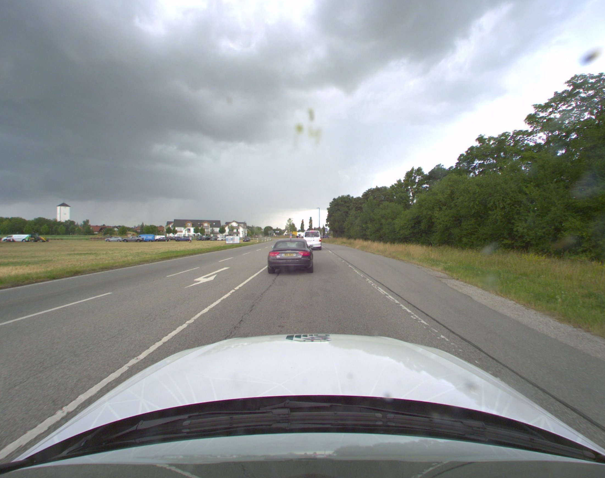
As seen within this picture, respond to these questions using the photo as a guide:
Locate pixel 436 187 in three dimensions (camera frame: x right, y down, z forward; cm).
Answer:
(1122, -430, 2236)

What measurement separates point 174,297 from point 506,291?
8.77 m

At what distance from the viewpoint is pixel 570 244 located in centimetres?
1304

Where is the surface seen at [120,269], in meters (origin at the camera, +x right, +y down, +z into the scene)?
(-9.00, 1.50, 13.33)

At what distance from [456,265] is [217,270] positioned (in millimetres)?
11576

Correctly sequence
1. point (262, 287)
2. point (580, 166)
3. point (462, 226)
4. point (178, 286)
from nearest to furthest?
1. point (262, 287)
2. point (178, 286)
3. point (580, 166)
4. point (462, 226)

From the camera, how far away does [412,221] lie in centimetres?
2834

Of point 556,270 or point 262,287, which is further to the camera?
point 556,270

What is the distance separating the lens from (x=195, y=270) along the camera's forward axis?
12.5 metres

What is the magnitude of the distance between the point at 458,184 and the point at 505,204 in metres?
8.64

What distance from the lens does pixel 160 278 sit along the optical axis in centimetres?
1012

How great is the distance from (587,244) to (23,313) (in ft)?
63.1

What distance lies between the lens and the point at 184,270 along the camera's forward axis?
12383mm

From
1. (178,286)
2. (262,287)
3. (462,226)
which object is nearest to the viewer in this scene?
(262,287)

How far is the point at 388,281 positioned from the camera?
28.2ft

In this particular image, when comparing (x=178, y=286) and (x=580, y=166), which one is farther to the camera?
(x=580, y=166)

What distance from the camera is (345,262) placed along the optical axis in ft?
47.6

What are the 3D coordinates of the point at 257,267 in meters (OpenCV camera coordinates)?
(-2.22, 1.35, 13.13)

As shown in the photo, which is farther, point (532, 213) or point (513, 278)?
point (532, 213)

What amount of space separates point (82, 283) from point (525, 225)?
1970 cm

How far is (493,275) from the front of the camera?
967 cm

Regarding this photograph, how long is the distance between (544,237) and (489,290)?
31.2 ft

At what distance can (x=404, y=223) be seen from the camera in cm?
2883
